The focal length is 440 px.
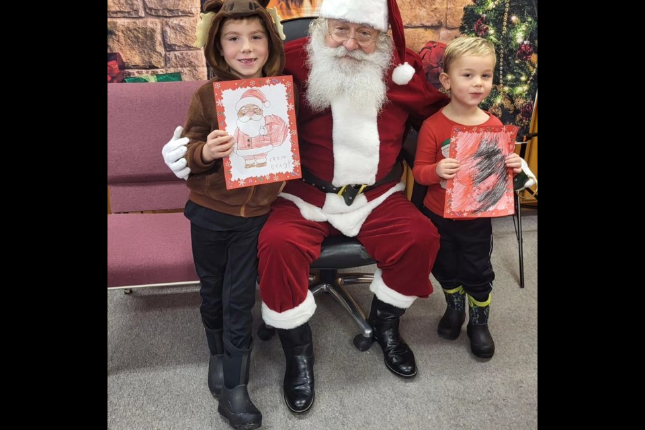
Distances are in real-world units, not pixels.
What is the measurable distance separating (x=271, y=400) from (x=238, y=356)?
0.24 m

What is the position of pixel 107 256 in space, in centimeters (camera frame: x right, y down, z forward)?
(-73, 14, 148)

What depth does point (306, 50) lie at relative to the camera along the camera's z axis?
1.57 metres

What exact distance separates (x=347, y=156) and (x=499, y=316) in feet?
3.58

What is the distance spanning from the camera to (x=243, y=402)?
1.39m

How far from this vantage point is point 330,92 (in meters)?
1.48

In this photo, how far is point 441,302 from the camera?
2.09 metres

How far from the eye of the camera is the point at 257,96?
4.29ft

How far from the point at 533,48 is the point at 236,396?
241cm

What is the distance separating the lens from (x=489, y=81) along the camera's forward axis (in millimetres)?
1495

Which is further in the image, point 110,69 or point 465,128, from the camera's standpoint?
point 110,69

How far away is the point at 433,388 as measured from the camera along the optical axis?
1.57 m

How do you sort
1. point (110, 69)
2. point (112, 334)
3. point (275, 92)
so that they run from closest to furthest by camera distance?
1. point (275, 92)
2. point (112, 334)
3. point (110, 69)

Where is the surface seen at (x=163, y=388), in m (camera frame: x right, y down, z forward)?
(-0.57, 0.62, 1.57)

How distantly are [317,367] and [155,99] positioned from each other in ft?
4.37

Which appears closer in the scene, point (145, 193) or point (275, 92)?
point (275, 92)

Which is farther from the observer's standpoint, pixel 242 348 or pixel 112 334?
pixel 112 334

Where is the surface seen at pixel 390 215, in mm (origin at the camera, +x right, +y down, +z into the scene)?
(241, 1, 1538)

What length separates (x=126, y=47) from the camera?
2293 mm

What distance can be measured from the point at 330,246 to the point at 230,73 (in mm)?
654

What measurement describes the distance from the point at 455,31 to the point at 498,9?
0.82ft

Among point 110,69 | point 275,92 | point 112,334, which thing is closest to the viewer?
point 275,92

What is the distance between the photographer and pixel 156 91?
1.93 meters
